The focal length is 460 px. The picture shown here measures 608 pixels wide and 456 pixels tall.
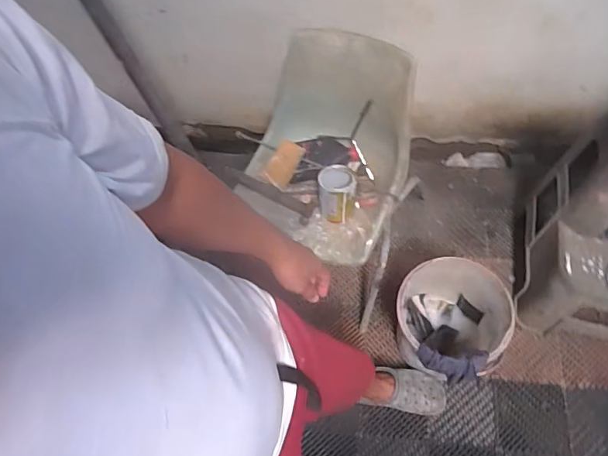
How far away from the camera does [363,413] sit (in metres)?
1.40

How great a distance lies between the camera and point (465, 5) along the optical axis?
1.46 m

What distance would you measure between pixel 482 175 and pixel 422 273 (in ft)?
2.09

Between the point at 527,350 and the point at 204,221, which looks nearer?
the point at 204,221

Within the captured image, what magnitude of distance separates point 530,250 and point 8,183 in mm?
1452

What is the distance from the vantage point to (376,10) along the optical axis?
1.46 m

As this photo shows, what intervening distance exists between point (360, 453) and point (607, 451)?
70.2cm

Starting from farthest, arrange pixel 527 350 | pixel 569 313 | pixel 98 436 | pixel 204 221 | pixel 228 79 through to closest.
pixel 228 79 → pixel 527 350 → pixel 569 313 → pixel 204 221 → pixel 98 436

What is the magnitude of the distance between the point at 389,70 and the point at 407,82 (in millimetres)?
57

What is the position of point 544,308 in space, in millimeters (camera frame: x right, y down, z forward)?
(696, 232, 1305)

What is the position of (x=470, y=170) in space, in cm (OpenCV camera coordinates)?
(64.6, -22.2, 176.9)

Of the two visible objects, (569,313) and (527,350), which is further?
(527,350)

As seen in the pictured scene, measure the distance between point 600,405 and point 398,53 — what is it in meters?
1.17

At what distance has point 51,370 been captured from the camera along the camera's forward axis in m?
0.23

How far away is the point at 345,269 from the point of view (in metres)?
1.60

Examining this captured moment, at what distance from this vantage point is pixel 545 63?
61.59 inches

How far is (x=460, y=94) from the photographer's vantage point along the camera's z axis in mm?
1735

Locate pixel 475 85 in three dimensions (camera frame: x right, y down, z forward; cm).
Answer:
(63.7, -52.7, 169.0)

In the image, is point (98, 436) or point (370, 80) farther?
point (370, 80)

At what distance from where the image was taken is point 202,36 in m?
1.58

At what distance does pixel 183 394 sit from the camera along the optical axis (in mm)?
320

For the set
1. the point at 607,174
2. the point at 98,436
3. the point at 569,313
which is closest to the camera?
the point at 98,436

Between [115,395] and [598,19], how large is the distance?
1.69 meters
